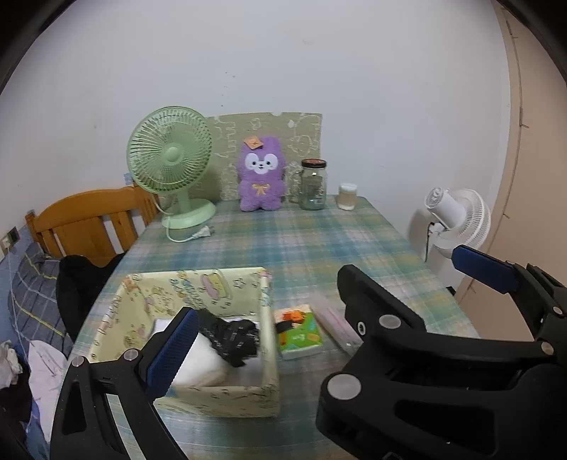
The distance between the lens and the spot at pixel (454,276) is 110.5 cm.
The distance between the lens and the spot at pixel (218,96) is 50.4 cm.
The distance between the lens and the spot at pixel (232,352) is 21.4 cm.
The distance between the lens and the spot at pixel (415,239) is 87.4 cm.
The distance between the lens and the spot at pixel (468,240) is 54.4 cm.
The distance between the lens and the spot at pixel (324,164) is 55.4 cm.
